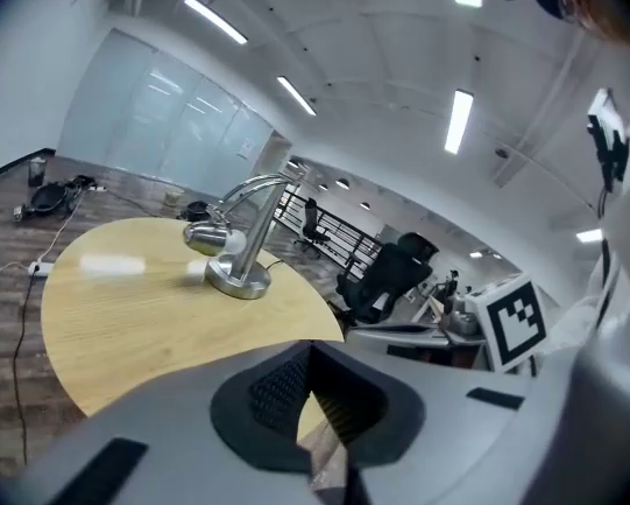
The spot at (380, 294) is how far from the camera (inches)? Roughly 54.8 inches
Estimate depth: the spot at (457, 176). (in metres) Roughly 2.968 metres
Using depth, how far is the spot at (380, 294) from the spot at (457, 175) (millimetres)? Roughly 3531 millimetres
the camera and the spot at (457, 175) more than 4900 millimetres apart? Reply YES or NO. NO
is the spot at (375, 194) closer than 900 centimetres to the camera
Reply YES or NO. YES
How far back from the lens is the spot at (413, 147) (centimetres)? Roughly 337.2 centimetres
